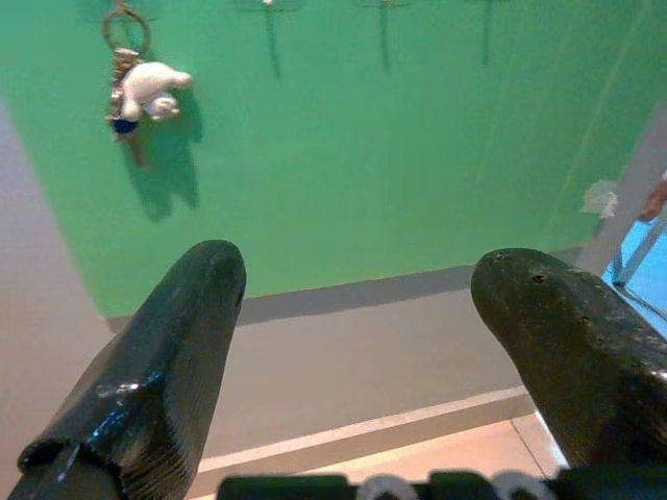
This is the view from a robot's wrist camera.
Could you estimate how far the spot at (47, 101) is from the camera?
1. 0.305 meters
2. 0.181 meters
1
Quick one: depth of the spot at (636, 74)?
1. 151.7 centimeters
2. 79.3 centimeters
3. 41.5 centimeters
3
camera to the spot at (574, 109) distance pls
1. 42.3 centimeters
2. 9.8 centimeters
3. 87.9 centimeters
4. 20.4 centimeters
1
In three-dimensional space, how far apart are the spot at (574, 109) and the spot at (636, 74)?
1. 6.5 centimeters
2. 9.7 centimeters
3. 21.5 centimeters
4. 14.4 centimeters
1
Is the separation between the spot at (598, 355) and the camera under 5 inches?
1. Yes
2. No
1
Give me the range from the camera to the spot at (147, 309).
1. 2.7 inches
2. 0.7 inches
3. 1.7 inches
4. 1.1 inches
1
